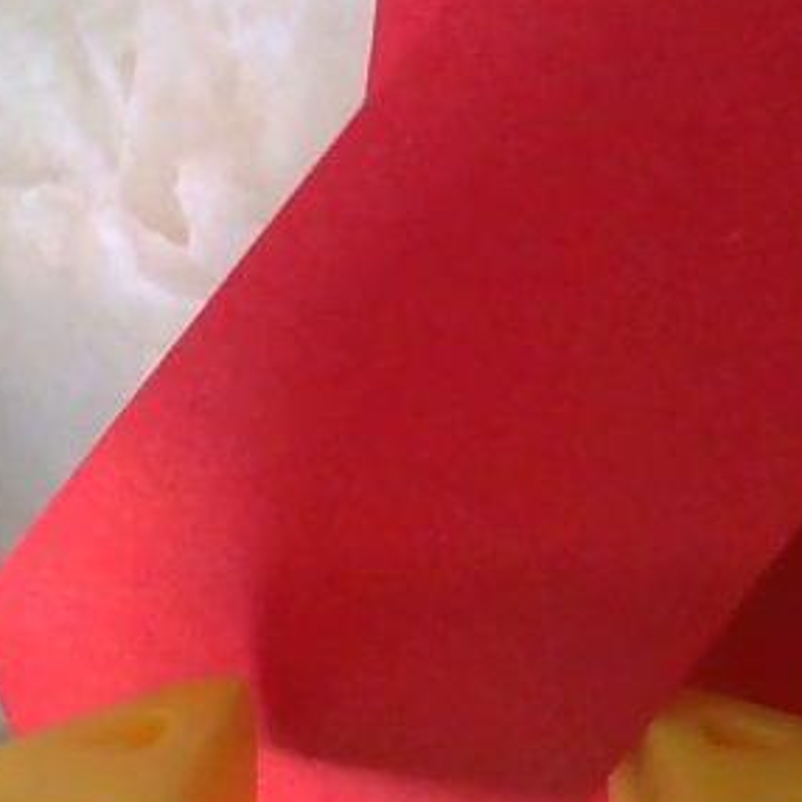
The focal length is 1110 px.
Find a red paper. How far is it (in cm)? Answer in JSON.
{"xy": [607, 284], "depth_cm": 7.3}
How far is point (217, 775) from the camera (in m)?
0.078
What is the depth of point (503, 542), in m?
0.078
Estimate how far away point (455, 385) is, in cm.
7.9
